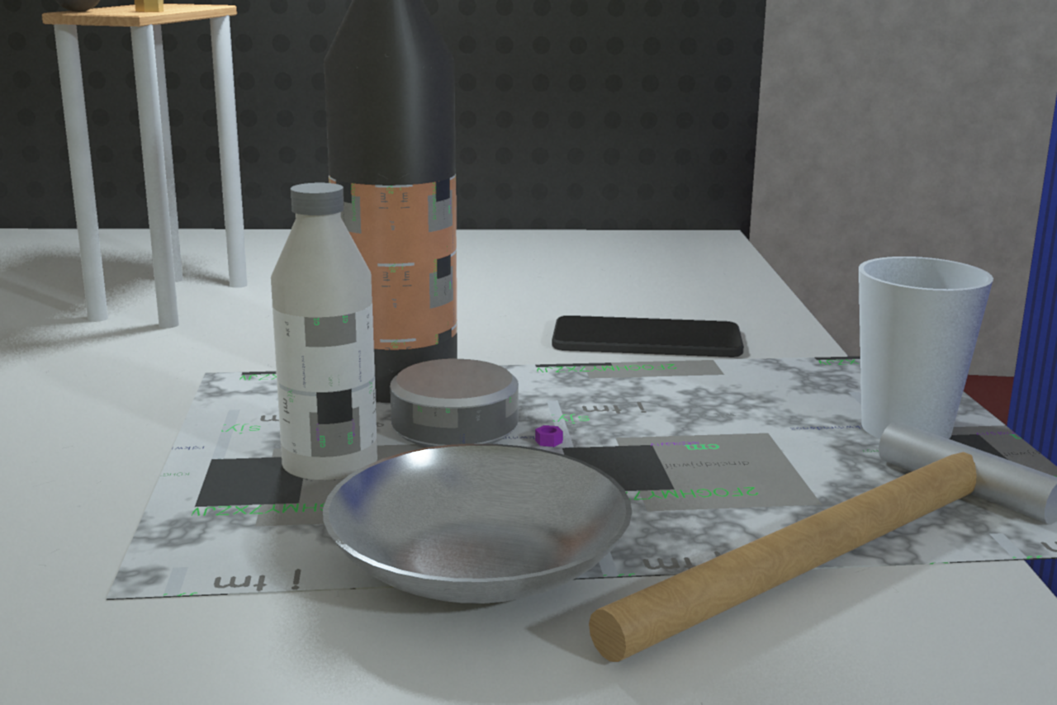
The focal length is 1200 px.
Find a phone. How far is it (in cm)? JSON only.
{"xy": [647, 336], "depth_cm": 97.4}
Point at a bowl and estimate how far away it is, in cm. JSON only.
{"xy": [477, 520], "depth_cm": 67.1}
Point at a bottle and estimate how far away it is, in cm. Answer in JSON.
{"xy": [324, 342], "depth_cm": 70.0}
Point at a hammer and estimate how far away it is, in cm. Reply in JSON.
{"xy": [824, 537], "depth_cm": 62.0}
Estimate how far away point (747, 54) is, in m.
1.306
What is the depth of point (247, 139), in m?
1.318
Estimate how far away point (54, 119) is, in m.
1.305
